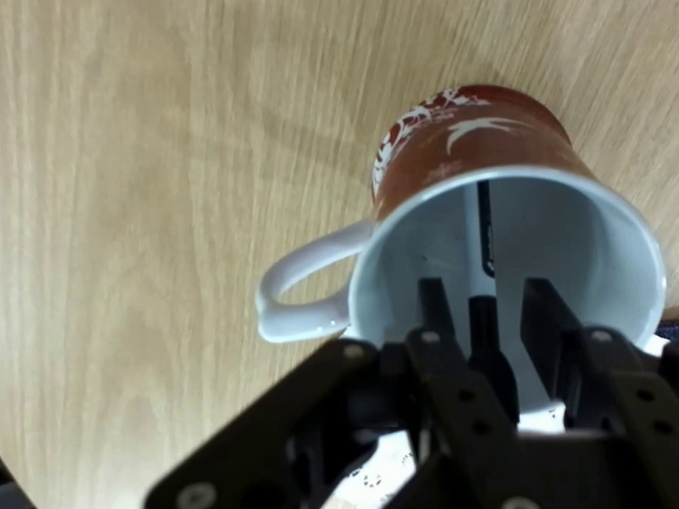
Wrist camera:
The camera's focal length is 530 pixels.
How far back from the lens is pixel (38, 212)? Approximately 262 mm.
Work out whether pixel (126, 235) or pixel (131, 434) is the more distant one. My answer is pixel (131, 434).
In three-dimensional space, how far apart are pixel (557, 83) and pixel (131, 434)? Looks like 309 mm.
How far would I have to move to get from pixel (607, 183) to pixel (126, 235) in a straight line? ~225 mm
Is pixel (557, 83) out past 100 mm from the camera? yes
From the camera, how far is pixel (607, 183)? 226 mm or so.
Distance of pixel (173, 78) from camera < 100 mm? no
